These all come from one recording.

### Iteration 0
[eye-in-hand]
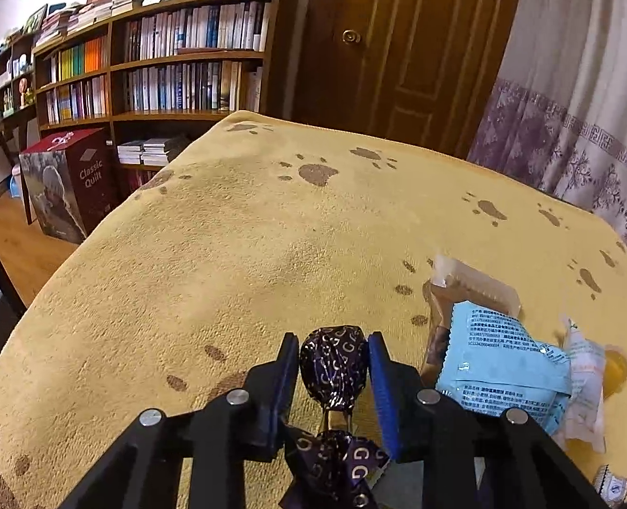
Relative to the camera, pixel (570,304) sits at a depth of 22 cm.
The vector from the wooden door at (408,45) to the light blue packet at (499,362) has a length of 129 cm.
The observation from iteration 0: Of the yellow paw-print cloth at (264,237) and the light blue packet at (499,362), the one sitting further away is the yellow paw-print cloth.
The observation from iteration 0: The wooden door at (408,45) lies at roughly 96 cm from the camera.

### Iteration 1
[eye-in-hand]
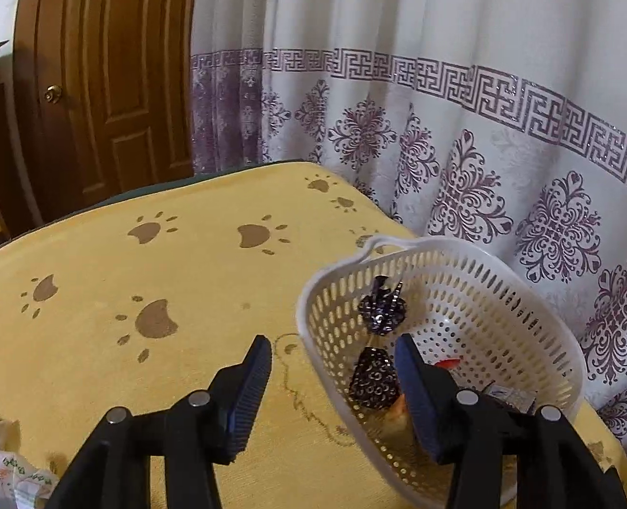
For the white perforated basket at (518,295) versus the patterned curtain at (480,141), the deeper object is the patterned curtain.
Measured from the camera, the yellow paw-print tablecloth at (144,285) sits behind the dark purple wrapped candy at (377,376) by 8 cm.
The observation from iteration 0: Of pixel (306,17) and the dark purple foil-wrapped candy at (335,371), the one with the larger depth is pixel (306,17).
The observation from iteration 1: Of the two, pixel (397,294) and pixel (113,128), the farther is pixel (113,128).

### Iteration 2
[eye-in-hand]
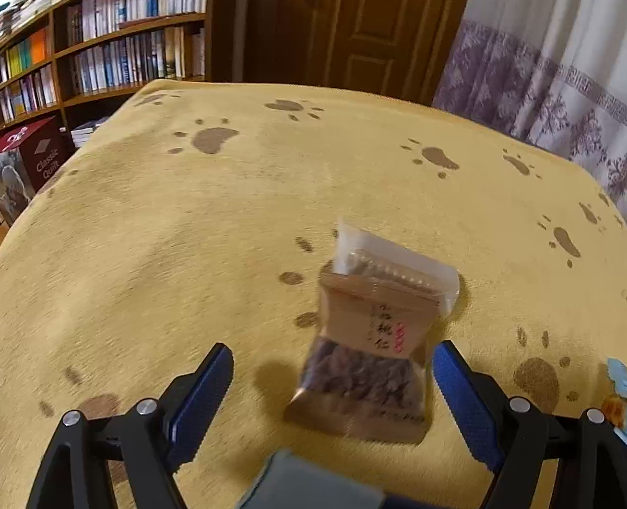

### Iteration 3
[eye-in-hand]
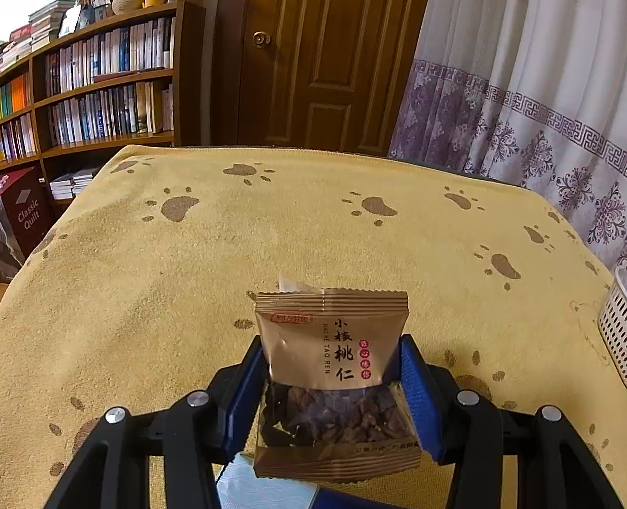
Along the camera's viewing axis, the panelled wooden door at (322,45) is 100 cm out.
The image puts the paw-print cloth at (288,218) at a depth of 31 cm.

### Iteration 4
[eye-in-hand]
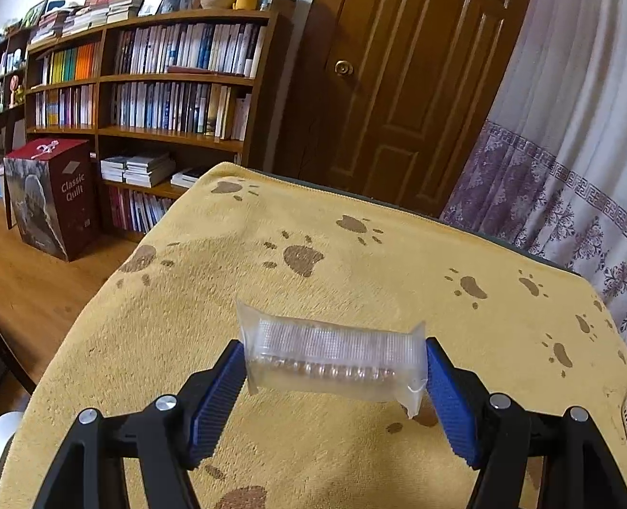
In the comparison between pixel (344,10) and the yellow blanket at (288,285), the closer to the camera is the yellow blanket at (288,285).
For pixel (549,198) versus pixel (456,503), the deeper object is pixel (549,198).
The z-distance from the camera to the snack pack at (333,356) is 11 cm.
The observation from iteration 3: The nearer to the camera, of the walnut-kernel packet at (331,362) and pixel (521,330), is the walnut-kernel packet at (331,362).
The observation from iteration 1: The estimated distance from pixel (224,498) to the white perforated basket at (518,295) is 25 cm.
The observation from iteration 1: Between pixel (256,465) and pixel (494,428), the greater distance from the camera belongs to pixel (256,465).
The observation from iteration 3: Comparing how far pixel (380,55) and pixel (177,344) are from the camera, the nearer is pixel (177,344).
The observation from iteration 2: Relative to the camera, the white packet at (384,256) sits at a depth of 16 cm.
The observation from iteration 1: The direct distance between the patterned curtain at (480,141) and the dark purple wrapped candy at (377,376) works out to 23 cm.
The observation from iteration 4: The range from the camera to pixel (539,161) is 74 cm.
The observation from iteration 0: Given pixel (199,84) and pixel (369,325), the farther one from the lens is pixel (199,84).
